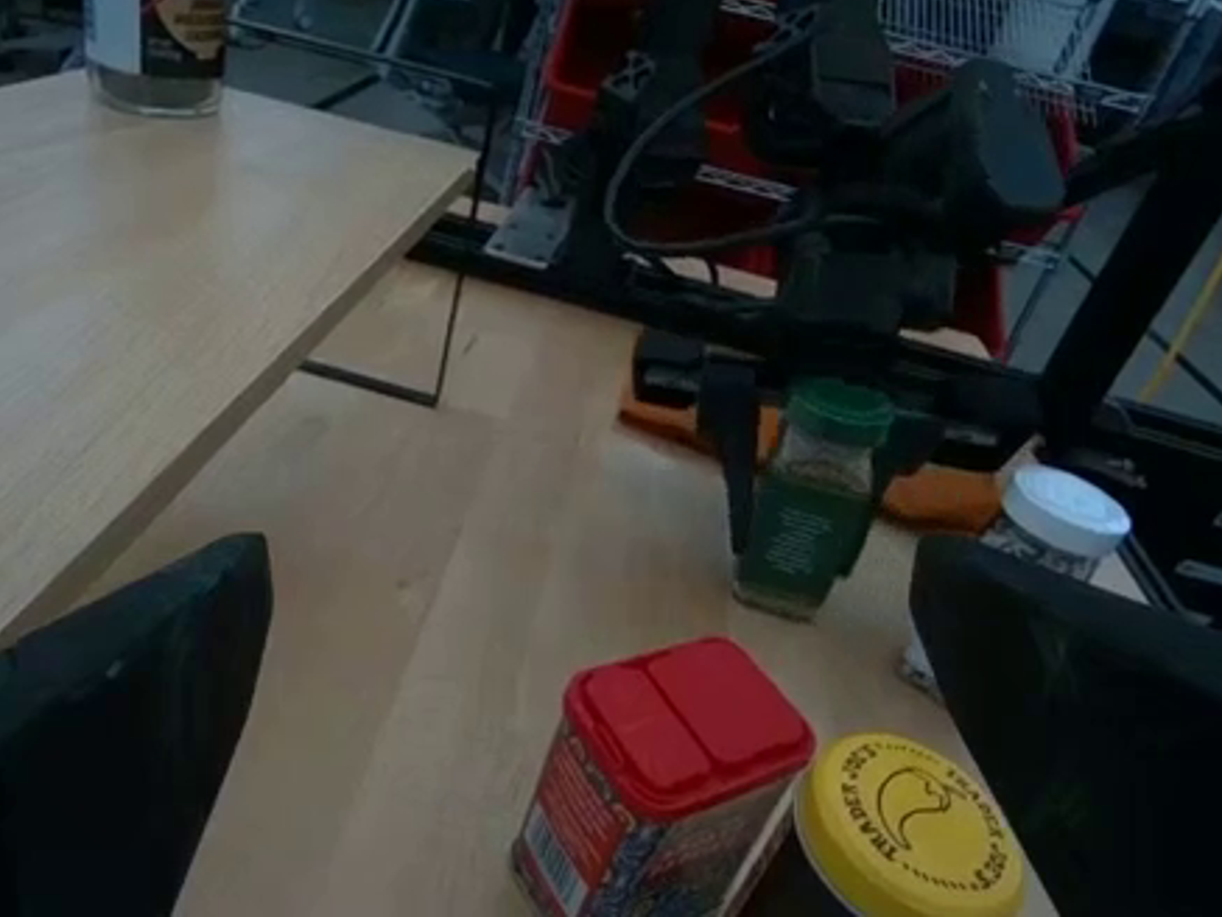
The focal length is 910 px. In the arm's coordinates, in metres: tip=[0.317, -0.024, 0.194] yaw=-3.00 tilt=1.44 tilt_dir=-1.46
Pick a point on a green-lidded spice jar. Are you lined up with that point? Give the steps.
Green-lidded spice jar: at (817, 482)
Spot straight below the gripper: (498, 852)
Error right in the image ≈ 0.151 m
Error up in the image ≈ 0.251 m
Image right, in the arm's axes = (cos(yaw), sin(yaw)) = (cos(-3.00), sin(-3.00)) = (-0.990, -0.141)
Image up, in the arm's axes = (-sin(yaw), cos(yaw)) = (0.141, -0.990)
Move = error right · image right + error up · image up = 0.151 · (-0.990, -0.141) + 0.251 · (0.141, -0.990) = (-0.114, -0.270) m
Target = tip + move = (0.317, -0.024) + (-0.114, -0.270) = (0.203, -0.294) m
Length of the move = √((-0.114)² + (-0.270)²) = 0.293 m
Lined up (within 0.02 m)? 0.293 ≥ 0.02, so no
